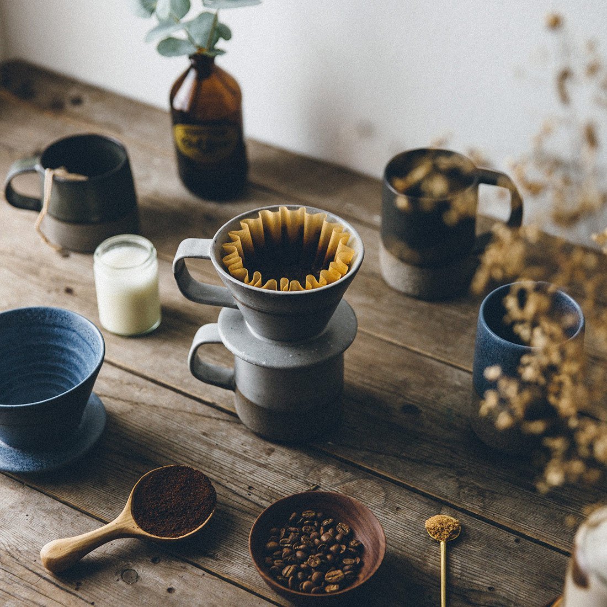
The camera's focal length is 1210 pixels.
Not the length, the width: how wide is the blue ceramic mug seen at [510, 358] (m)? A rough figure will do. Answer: 0.08 m
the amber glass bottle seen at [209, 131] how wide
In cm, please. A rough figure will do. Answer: 7 cm
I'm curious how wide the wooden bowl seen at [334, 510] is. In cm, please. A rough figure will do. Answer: 10 cm
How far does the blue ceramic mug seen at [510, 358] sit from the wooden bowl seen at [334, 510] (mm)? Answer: 174 mm
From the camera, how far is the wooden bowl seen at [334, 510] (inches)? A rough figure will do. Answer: 36 in
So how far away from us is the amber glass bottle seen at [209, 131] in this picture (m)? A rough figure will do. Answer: 1.19 m
